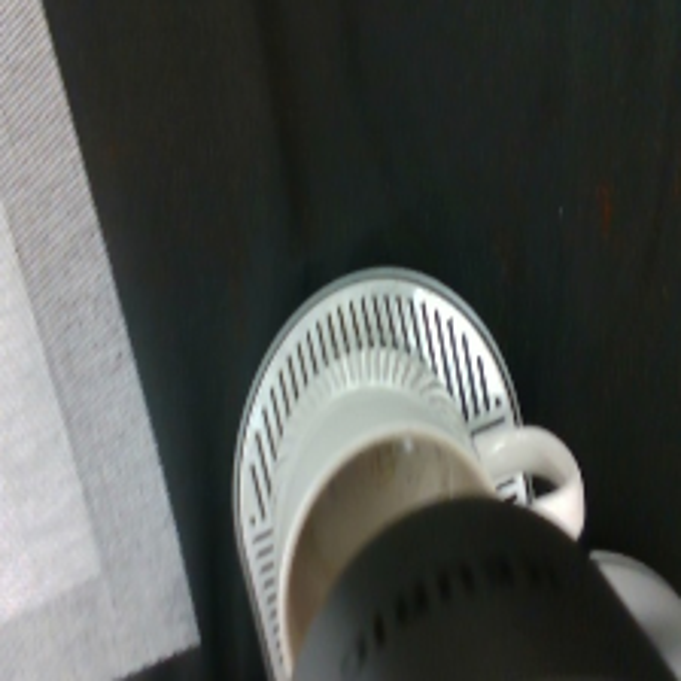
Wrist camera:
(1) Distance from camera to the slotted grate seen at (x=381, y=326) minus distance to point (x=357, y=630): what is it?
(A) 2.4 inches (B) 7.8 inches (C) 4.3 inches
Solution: (B) 7.8 inches
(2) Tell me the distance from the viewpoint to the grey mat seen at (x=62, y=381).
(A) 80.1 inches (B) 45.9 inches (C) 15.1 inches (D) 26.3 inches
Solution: (C) 15.1 inches
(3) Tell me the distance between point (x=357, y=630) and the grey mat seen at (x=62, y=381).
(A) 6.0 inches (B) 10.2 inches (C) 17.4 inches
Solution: (B) 10.2 inches
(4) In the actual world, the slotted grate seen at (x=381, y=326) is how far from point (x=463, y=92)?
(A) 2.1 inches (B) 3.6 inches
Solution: (B) 3.6 inches
